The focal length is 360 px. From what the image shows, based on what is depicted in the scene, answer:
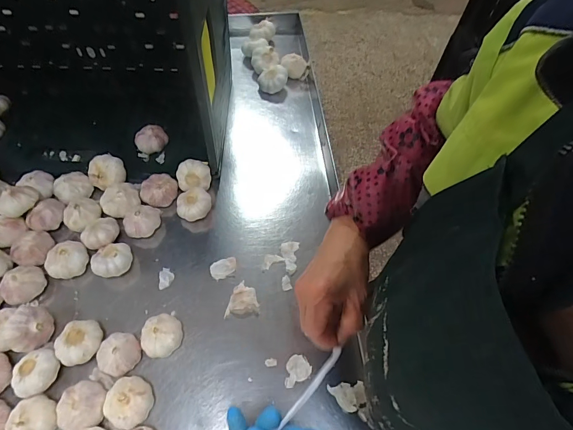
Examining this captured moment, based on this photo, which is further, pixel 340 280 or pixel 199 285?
pixel 199 285

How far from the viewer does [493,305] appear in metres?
0.185

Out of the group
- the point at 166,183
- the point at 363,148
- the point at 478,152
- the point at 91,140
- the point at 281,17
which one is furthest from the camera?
the point at 363,148

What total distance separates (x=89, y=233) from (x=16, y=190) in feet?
0.462

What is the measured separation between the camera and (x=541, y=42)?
0.727 ft

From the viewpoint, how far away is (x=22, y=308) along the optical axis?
46.7cm

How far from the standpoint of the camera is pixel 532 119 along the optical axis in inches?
8.87

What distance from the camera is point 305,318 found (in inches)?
15.03

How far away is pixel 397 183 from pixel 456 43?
1.012m

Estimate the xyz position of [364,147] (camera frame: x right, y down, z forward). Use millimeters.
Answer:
(416, -365, 1985)

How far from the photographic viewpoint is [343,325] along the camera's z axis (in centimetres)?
38.3

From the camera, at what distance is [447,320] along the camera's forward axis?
0.225 metres

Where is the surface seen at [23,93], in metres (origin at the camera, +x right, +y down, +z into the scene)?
(-0.579, -0.268, 0.760)

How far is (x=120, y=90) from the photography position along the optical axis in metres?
0.780

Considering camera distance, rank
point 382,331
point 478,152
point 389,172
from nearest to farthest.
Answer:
1. point 478,152
2. point 382,331
3. point 389,172

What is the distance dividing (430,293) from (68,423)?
44.2 centimetres

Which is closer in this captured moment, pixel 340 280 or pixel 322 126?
pixel 340 280

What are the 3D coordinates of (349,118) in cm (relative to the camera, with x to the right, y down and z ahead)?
(37.0, -57.2, 217.8)

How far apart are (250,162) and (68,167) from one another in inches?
13.38

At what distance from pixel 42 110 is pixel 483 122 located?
0.833 metres

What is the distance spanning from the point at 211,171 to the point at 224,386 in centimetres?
34.7

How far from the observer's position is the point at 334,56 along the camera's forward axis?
2.664 meters
